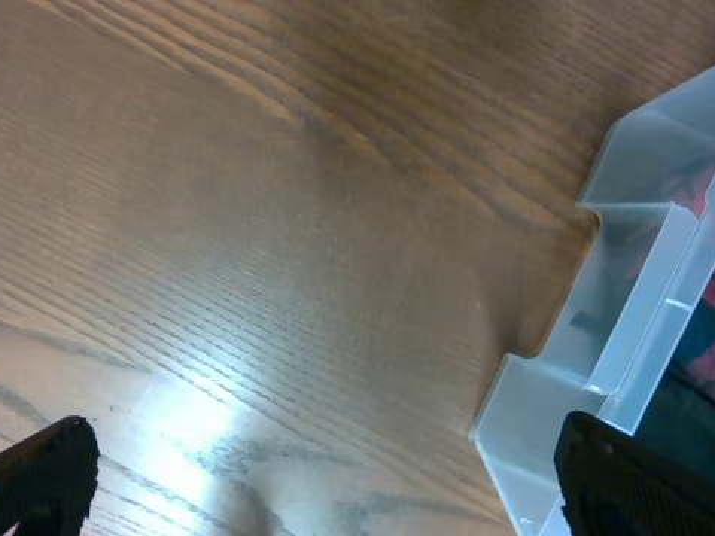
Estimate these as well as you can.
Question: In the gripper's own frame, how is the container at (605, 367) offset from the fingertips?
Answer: 11.9cm right; 5.1cm down; 8.9cm forward

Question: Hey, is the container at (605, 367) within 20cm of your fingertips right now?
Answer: Yes

